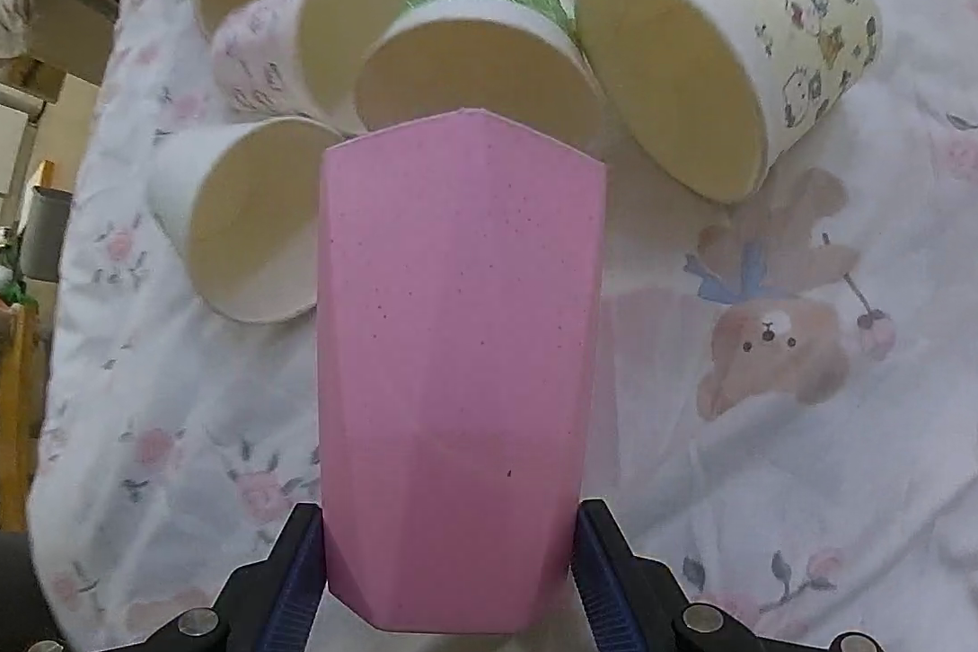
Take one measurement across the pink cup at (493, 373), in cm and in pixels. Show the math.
Real size ≈ 5.2 cm
Edges: (318, 366), (591, 377)
Size in the image = sqrt((591 - 318)^2 + (377 - 366)^2) = 273 px
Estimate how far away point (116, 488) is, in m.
0.228
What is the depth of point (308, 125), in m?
0.161
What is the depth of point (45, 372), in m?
1.316
